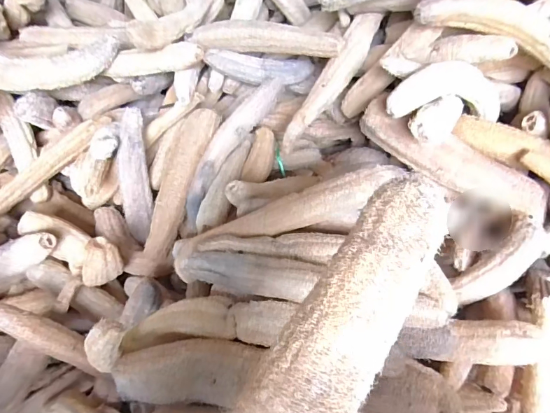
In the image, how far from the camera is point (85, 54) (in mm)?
1068

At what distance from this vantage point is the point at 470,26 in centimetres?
81.9

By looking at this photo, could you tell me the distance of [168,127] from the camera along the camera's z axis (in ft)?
3.576

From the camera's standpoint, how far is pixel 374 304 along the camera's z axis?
0.319 m

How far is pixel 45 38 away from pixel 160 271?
79.9 cm

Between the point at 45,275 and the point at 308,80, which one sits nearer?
the point at 45,275

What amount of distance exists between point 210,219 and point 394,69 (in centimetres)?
50.3

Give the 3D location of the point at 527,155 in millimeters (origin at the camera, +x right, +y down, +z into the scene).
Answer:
(552, -112, 872)

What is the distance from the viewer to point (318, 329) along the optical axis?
31.5cm

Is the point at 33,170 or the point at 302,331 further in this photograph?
the point at 33,170

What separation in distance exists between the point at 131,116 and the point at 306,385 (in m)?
0.878

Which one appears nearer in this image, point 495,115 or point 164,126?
point 495,115

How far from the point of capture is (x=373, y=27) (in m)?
1.027

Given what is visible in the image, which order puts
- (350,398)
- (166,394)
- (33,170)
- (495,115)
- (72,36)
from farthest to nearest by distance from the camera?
(72,36)
(33,170)
(495,115)
(166,394)
(350,398)

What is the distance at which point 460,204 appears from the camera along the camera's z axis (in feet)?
2.910

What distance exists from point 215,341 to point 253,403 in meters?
0.299

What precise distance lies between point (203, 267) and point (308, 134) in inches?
26.73

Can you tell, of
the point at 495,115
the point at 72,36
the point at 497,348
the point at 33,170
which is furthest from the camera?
the point at 72,36

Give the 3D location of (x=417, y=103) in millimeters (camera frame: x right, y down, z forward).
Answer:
(293, -211, 824)

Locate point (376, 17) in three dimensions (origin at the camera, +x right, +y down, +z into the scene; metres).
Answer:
(0.261, -0.484, 1.027)

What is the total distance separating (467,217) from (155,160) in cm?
80.9

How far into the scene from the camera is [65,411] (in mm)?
805

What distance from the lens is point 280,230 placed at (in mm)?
691
